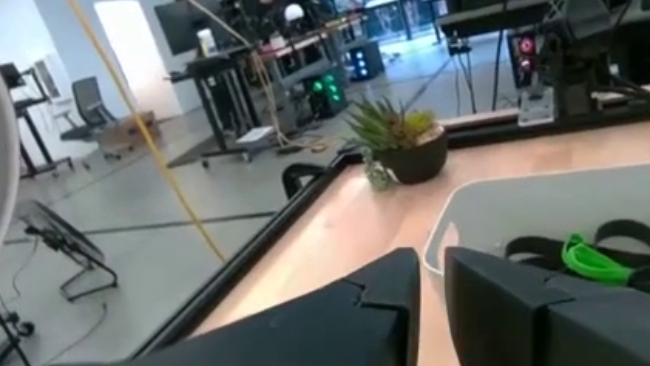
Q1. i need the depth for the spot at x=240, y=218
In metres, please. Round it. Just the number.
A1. 3.35

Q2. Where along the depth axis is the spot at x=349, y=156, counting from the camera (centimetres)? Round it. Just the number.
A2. 81

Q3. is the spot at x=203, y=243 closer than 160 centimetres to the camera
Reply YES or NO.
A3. NO

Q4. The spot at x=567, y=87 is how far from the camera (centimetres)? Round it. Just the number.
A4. 67

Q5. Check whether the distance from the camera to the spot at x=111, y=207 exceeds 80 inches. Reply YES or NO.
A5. YES

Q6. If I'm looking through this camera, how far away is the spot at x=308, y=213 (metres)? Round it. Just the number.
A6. 0.69

